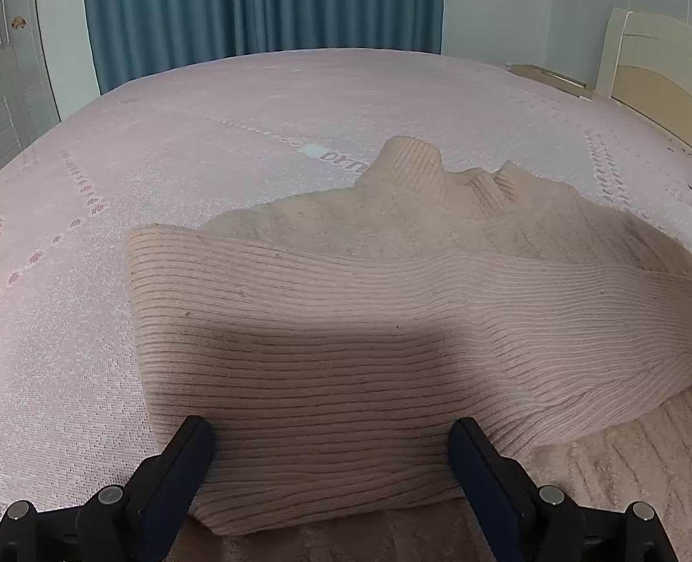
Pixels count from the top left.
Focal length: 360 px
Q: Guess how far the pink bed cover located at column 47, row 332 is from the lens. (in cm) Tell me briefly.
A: About 14.8 centimeters.
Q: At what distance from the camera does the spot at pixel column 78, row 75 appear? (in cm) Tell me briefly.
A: Approximately 139.2 centimeters.
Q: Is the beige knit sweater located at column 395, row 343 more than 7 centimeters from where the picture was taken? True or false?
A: True.
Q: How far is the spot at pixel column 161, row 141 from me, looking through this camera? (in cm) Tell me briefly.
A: Close to 35.8 centimeters.
